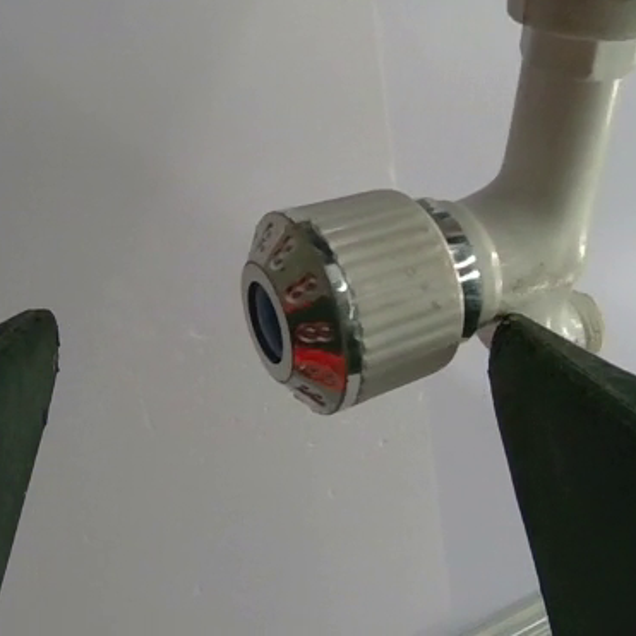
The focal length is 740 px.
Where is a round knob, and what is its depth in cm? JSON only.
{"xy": [347, 280], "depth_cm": 13.0}
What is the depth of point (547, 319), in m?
0.146
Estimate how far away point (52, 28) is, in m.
0.520
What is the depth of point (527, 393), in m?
0.124
